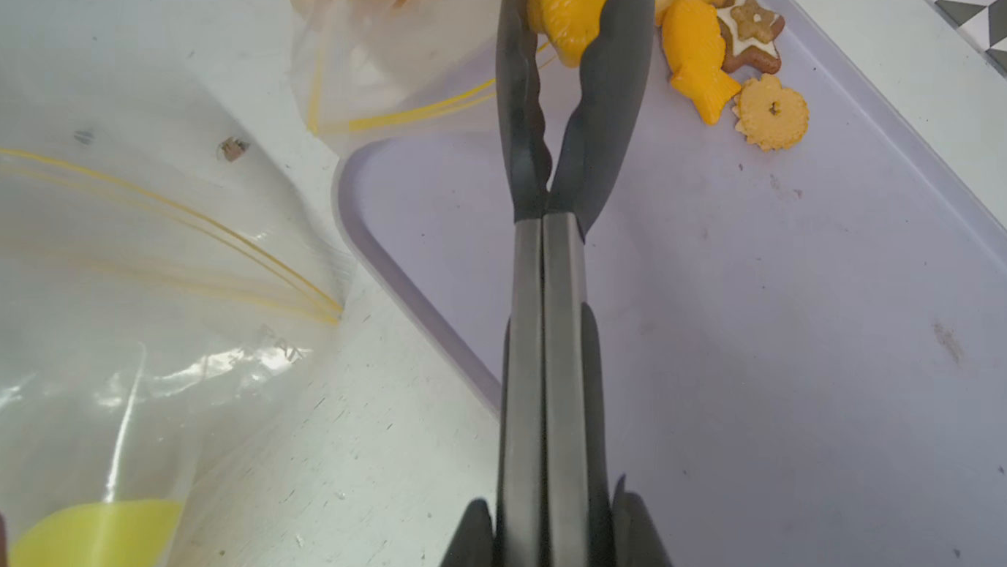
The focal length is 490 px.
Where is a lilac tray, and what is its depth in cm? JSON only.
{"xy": [877, 420], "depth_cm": 25.2}
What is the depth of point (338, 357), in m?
0.20
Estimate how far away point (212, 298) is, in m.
0.20
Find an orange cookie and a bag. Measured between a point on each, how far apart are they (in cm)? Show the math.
Orange cookie: at (774, 115), depth ≈ 27.8 cm
Bag: at (58, 316), depth ≈ 18.2 cm
Offset across the image ≈ 33.2 cm
Depth offset = 27.8 − 18.2 = 9.6 cm
Total distance = √(offset across the image² + depth offset²) = √(33.2² + 9.6²) = 34.6 cm
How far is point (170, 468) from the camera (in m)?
0.18
